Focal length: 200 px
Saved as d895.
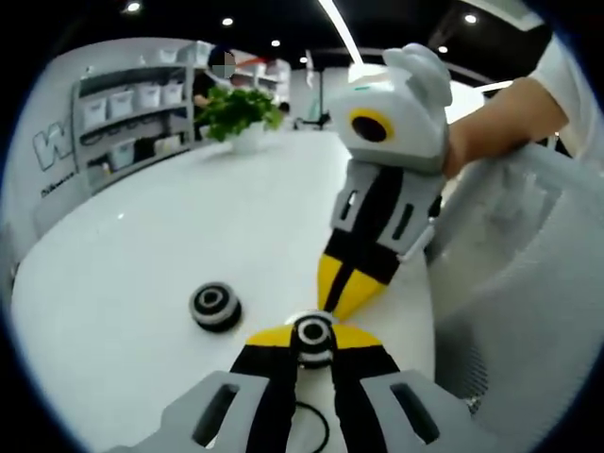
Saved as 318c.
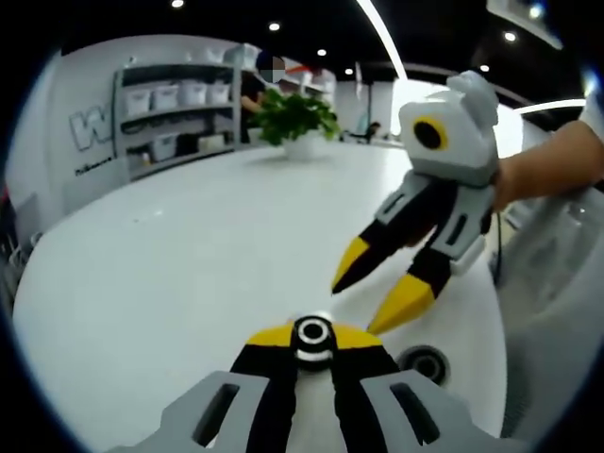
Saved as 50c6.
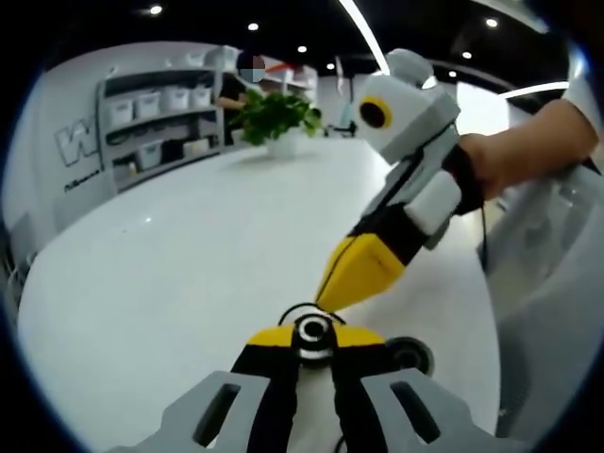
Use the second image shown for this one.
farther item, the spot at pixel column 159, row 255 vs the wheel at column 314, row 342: spot at pixel column 159, row 255
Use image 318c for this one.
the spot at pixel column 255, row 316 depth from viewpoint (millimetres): 154
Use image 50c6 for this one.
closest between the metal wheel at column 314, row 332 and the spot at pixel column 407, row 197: spot at pixel column 407, row 197
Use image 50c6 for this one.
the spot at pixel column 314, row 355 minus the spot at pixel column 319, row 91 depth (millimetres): -4214
